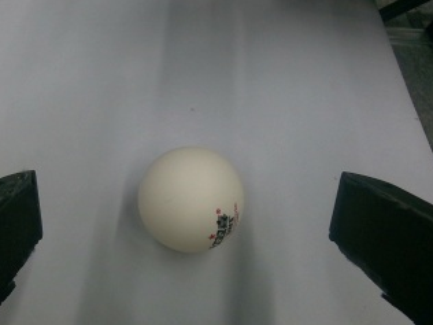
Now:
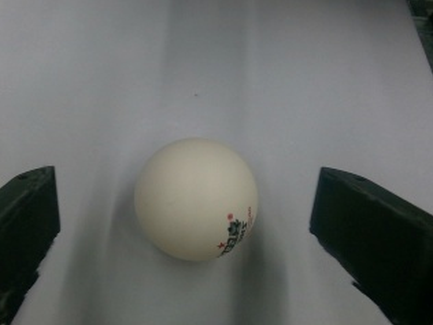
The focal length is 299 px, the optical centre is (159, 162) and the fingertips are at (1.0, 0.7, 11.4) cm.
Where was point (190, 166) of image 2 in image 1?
[184, 170]
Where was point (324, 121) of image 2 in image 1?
[309, 130]
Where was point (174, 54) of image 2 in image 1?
[171, 73]
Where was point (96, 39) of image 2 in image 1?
[101, 59]
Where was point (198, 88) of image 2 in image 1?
[193, 103]
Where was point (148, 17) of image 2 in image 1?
[148, 39]
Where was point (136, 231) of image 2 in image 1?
[139, 227]
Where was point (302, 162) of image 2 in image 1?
[289, 166]
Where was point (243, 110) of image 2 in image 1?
[234, 122]
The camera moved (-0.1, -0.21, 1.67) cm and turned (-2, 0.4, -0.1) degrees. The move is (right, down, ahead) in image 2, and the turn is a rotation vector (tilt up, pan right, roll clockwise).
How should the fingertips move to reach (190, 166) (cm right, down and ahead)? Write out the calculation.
Match in image 1: (184, 170)
Lens distortion: small
With the camera's turn undone = (184, 170) rotated by (2, -0.4, 0.1) degrees = (182, 160)
Parallax in x = 182 - 190 = -8 px, too small to triangulate
Estimated depth: about 8.9 cm
Right of the camera = (x - centre x) * depth / focal length = (190 - 159) * 8.9 / 299 = 0.9 cm
Down from the camera = (y - centre y) * depth / focal length = (166 - 162) * 8.9 / 299 = 0.1 cm
From the fingertips = (right, down, depth) - fingertips = (0.9, 0.1, 8.9) - (1.0, 0.7, 11.4) = (-0.1, -0.6, -2.5) cm
If I closed now, would that point be between the fingertips? maybe
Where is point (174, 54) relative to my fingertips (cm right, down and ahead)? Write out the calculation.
Match in image 1: (171, 73)
Lens distortion: small
With the camera's turn undone = (171, 73) rotated by (2, -0.4, 0.1) degrees = (169, 62)
Parallax in y = 62 - 54 = 8 px, too small to triangulate
Estimated depth: about 15.7 cm
Right of the camera = (x - centre x) * depth / focal length = (174 - 159) * 15.7 / 299 = 0.8 cm
Down from the camera = (y - centre y) * depth / focal length = (54 - 162) * 15.7 / 299 = -5.7 cm
From the fingertips = (right, down, depth) - fingertips = (0.8, -5.7, 15.7) - (1.0, 0.7, 11.4) = (-0.2, -6.4, 4.3) cm
If I closed now, would that point be between the fingertips? no
